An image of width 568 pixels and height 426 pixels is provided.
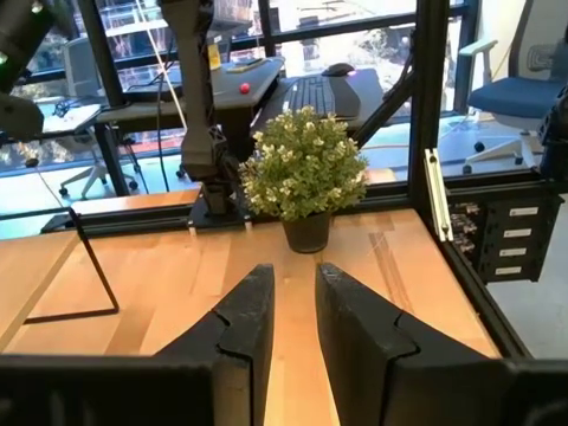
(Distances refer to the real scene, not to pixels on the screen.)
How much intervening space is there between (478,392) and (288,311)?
502 millimetres

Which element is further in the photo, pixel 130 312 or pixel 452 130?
pixel 452 130

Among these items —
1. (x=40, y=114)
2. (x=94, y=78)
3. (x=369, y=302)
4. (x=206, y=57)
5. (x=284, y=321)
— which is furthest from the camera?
(x=94, y=78)

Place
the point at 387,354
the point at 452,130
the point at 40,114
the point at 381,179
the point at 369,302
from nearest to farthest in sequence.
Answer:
the point at 387,354 < the point at 369,302 < the point at 40,114 < the point at 381,179 < the point at 452,130

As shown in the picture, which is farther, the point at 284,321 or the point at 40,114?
the point at 284,321

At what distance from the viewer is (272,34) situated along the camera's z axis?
124.29 inches

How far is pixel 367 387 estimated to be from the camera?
6.9cm

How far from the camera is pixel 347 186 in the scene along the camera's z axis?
1.732 feet

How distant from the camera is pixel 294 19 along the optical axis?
3.109m

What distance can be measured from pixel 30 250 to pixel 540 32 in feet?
8.966

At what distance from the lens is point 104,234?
751 millimetres

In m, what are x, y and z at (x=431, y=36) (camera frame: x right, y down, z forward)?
(0.208, -0.251, 0.559)

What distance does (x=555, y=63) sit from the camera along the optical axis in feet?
7.389

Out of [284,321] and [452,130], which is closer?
[284,321]

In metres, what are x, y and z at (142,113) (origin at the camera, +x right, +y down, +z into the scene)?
(-0.382, -0.269, 1.008)

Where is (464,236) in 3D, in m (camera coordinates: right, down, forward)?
(0.336, 0.043, 0.739)

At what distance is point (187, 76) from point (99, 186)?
2.685 m

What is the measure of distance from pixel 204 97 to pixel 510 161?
8.289 feet

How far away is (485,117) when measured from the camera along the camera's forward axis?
2961 millimetres

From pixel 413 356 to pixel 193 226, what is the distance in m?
0.685

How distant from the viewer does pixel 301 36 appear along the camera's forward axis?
3.160 m

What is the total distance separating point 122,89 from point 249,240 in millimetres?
676

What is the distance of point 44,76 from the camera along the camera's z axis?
114.97 inches
